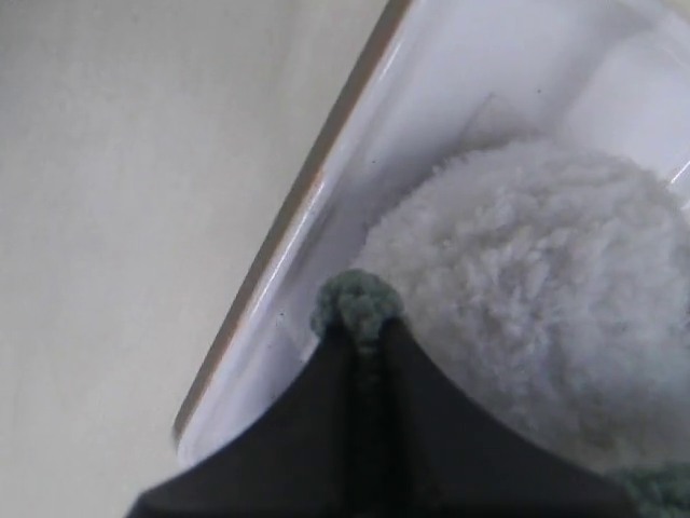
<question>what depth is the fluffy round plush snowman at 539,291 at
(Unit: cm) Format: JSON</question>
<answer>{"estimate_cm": 13.9}</answer>
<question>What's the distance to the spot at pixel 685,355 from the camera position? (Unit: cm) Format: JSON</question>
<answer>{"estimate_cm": 13.9}</answer>
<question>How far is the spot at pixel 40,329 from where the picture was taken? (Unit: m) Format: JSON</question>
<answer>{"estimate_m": 0.181}</answer>
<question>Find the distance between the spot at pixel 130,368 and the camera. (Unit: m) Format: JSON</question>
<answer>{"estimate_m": 0.208}</answer>
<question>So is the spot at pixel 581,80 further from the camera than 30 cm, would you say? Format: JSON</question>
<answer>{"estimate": false}</answer>
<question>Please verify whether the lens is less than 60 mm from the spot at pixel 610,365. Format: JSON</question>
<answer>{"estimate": false}</answer>
